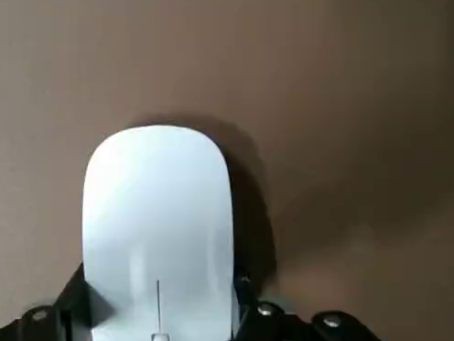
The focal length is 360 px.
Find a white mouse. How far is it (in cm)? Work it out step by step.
Position in the image: (159, 233)
Edge pixels: (84, 251), (233, 244)
Size in the image = sqrt((233 - 84)^2 + (251 - 244)^2) = 149 px
Actual size: about 5.6 cm
Depth = focal length * actual size / size in the image = 360 * 5.6 / 149 = 13.5 cm
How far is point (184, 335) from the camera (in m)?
0.136
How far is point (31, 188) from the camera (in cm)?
15.1
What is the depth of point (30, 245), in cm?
15.4
